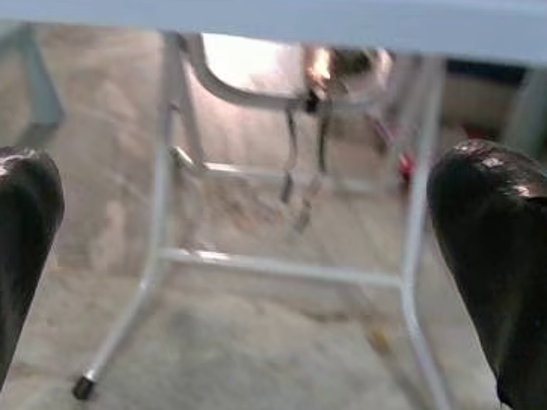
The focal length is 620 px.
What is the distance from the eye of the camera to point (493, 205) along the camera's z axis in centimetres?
8.6

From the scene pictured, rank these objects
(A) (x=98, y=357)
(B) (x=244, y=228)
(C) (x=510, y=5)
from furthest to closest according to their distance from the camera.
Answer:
(B) (x=244, y=228) → (A) (x=98, y=357) → (C) (x=510, y=5)

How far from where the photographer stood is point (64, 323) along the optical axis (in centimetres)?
102.7

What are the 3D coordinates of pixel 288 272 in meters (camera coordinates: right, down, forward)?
(0.022, 0.104, 0.982)

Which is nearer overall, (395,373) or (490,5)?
(490,5)

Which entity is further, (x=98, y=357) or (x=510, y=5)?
(x=98, y=357)

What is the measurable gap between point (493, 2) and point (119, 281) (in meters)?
0.873

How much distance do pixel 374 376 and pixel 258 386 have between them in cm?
18.1

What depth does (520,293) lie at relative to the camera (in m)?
0.081

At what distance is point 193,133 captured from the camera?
1006mm

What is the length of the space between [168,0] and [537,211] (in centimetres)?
34.3

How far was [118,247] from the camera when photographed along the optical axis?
114.6cm

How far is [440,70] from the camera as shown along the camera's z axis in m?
0.814

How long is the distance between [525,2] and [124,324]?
2.539ft

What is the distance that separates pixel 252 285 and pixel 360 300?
18.7 cm

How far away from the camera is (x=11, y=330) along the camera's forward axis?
0.274 feet

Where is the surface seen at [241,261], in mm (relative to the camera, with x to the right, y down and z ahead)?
(-51, 89, 985)

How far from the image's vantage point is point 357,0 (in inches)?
14.38

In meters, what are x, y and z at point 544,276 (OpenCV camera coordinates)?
(0.031, 0.008, 0.076)

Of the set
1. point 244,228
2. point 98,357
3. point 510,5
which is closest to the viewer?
point 510,5

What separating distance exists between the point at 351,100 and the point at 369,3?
501 mm

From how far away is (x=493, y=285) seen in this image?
0.288 ft
